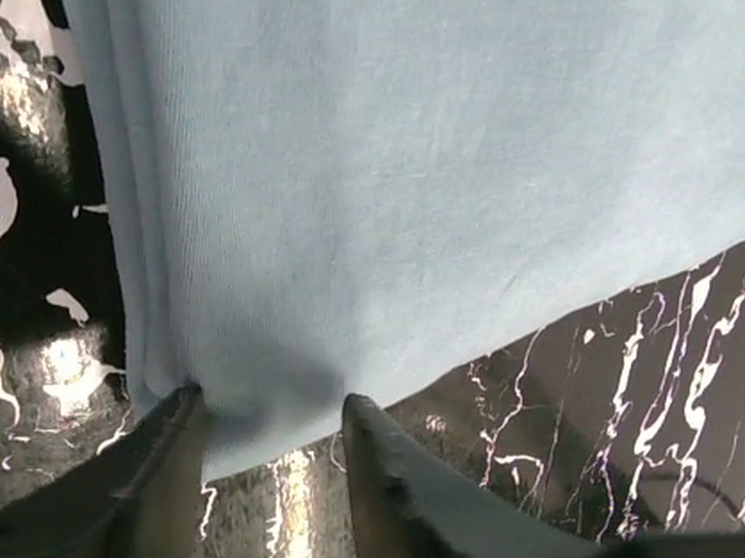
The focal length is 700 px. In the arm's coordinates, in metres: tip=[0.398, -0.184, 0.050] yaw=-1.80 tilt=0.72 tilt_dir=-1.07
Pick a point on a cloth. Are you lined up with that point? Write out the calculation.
Cloth: at (412, 122)
Going straight down, the gripper lands at: (243, 385)
Error right in the picture ~ 0.049 m
Error up in the picture ~ 0.055 m
Picture right, in the arm's axes = (cos(yaw), sin(yaw)) = (cos(-1.80), sin(-1.80)) = (-0.227, -0.974)
Picture up, in the arm's axes = (-sin(yaw), cos(yaw)) = (0.974, -0.227)
Move = error right * picture right + error up * picture up = 0.049 * (-0.227, -0.974) + 0.055 * (0.974, -0.227) = (0.042, -0.060) m
Target = tip + move = (0.398, -0.184) + (0.042, -0.060) = (0.440, -0.244) m
Distance to move = sqrt(0.042**2 + (-0.060)**2) = 0.073 m
Lined up (within 0.02 m)? 0.073 >= 0.02, so no
